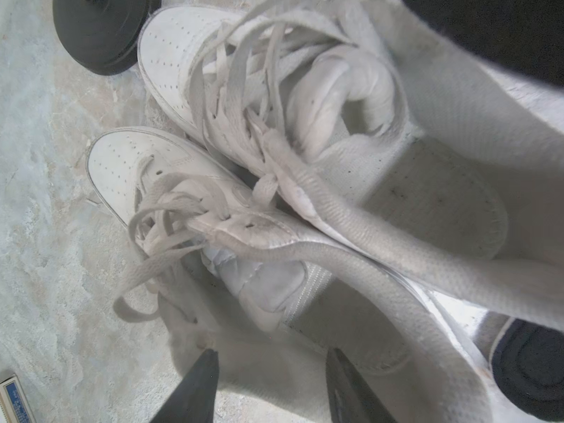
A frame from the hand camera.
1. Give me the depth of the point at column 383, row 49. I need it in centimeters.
10.0 centimeters
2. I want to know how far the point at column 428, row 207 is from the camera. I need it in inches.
6.3 inches
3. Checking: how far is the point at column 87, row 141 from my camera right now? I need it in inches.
9.1 inches
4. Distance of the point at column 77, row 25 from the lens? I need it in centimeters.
22.1 centimeters
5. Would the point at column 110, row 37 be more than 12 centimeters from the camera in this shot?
yes
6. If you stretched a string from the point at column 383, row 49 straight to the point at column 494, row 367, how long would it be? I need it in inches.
8.0 inches
